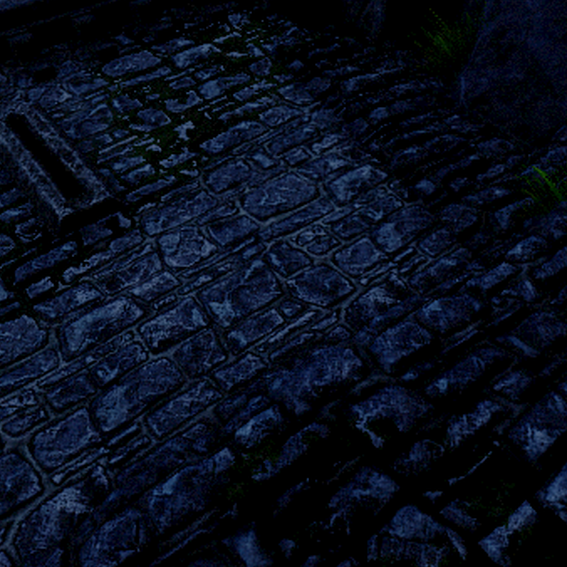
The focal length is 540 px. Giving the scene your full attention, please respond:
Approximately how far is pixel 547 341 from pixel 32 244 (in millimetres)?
5276

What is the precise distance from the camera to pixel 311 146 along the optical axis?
722 centimetres

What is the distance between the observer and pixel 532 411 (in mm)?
4250

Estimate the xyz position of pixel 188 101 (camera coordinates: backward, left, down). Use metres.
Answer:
(-7.76, 1.34, -2.47)

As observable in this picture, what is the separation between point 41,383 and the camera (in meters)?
4.72

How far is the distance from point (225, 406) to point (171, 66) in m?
5.74

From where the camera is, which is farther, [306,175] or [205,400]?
[306,175]

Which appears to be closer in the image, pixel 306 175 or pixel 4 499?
pixel 4 499

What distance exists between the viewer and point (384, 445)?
159 inches

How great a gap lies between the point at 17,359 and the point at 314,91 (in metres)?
5.46

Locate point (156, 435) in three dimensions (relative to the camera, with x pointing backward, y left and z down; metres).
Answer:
(-4.46, 1.10, 1.33)

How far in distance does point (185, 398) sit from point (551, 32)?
268 inches

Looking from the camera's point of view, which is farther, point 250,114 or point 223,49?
point 223,49

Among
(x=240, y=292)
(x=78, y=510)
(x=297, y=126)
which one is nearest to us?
(x=78, y=510)

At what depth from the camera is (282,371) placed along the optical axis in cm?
496

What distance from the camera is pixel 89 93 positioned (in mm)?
7782

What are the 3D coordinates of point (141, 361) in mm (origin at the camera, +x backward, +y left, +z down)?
(-4940, 1346, 754)

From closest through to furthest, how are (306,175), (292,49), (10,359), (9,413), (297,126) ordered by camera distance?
(9,413)
(10,359)
(306,175)
(297,126)
(292,49)

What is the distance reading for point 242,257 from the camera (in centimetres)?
588

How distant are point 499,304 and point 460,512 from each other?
7.38 feet

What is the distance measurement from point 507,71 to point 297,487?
20.8 ft

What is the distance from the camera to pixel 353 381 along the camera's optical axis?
4.51 metres

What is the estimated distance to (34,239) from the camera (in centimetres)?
590
